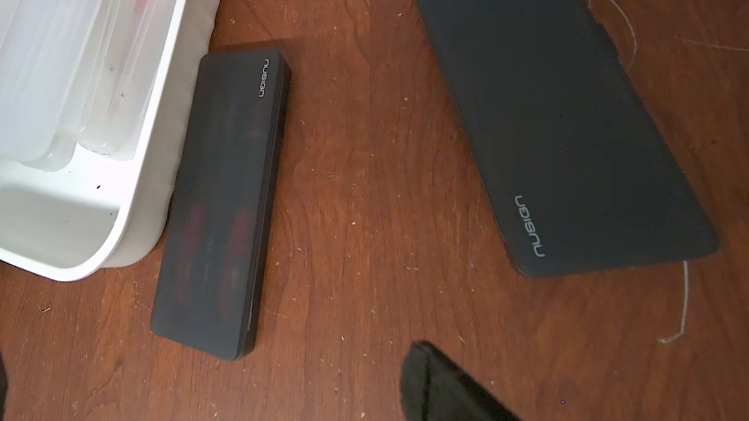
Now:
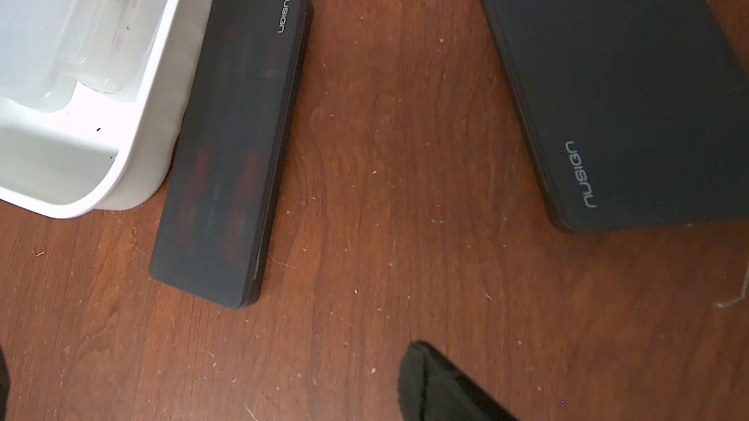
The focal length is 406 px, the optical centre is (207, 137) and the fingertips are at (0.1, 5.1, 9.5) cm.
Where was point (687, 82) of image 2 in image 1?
[613, 141]
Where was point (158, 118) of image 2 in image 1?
[153, 178]
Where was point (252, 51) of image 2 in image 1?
[237, 113]
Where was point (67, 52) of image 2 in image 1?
[67, 123]
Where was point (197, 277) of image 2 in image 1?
[195, 330]
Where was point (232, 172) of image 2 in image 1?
[224, 227]
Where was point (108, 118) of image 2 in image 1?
[107, 176]
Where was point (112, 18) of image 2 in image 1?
[107, 87]
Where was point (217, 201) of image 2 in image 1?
[211, 255]
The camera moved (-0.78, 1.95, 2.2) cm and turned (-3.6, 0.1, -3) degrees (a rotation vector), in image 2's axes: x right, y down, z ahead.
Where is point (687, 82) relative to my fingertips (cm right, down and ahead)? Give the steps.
Match in image 1: (613, 141)
Lens distortion: small
Corrected for the turn = (613, 141) rotated by (3.6, -0.1, 3) degrees = (611, 137)
Parallax in x = 611 - 687 = -76 px
Pixels from centre = 611 - 207 = 404 px
Depth = (focal length * move right - pixels from centre * move ahead) / parallax = (406 * (-0.78) - 404 * 2.2) / (-76) = (-316.68 - 888.8) / (-76) = -1205.48 / (-76) = 15.9 cm
Right of the camera ~ 18.9 cm
Down from the camera ~ -2.0 cm
Offset = (right, down, depth) - fingertips = (18.9, -2.0, 15.9) - (0.1, 5.1, 9.5) = (18.8, -7.1, 6.4) cm
Between the fingers? no
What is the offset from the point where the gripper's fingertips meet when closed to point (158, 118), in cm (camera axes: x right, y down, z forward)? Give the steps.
Match in image 1: (153, 178)
Lens distortion: small, but non-square pixels can throw off triangulation
Estimated depth ~ 25.5 cm
Right of the camera = (x - centre x) * depth / focal length = (158 - 207) * 25.5 / 406 = -3.1 cm
Down from the camera = (y - centre y) * depth / focal length = (118 - 137) * 25.5 / 406 = -1.2 cm
Offset = (right, down, depth) - fingertips = (-3.1, -1.2, 25.5) - (0.1, 5.1, 9.5) = (-3.2, -6.3, 16.0) cm
Between the fingers? no
